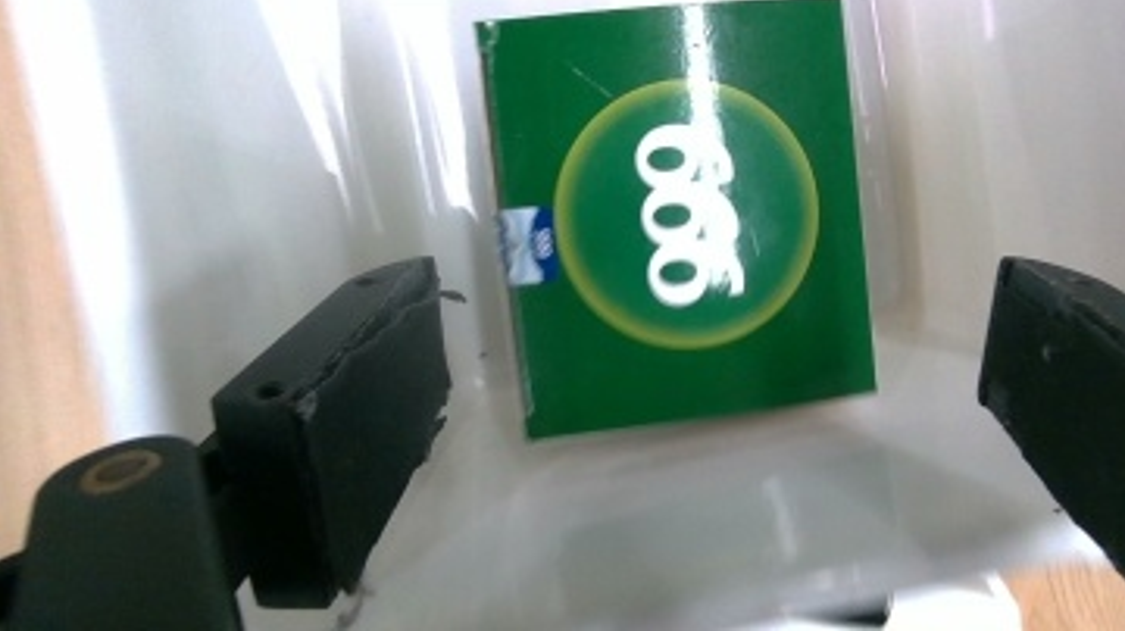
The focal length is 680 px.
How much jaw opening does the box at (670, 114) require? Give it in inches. Somewhere near 3.0 in.
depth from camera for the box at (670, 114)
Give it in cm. The camera is 14.1 cm from the box at (670, 114).
